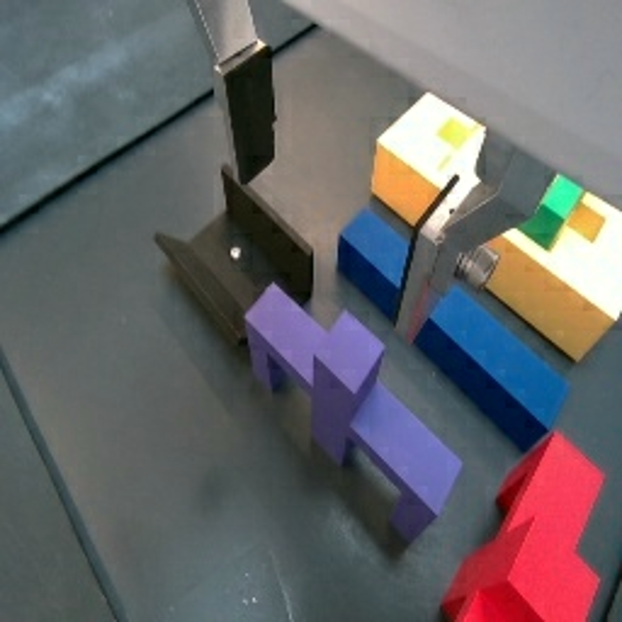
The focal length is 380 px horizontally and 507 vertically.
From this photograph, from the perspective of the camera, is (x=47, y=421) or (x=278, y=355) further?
(x=47, y=421)

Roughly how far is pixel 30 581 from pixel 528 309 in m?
0.400

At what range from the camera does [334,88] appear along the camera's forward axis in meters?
0.502

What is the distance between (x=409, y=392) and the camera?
0.315 meters

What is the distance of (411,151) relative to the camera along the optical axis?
1.197 ft

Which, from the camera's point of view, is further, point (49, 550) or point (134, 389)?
point (134, 389)

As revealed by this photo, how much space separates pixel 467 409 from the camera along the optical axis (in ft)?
1.013

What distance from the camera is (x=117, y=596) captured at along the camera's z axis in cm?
25.0

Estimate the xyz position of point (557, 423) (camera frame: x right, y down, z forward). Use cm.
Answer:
(20.5, 6.9, 30.4)

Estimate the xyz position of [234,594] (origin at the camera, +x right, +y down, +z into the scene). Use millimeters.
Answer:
(-46, 142, 251)

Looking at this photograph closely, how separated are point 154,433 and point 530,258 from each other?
0.323 meters

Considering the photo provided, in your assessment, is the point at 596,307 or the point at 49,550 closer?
the point at 49,550

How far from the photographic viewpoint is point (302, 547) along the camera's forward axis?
10.39 inches

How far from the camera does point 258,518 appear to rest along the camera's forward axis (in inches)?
10.69

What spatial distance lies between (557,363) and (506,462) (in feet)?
0.302

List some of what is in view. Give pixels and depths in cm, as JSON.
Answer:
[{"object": "yellow board", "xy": [426, 151], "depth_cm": 36.5}]

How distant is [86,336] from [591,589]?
1.215 feet

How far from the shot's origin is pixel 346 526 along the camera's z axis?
0.886 feet
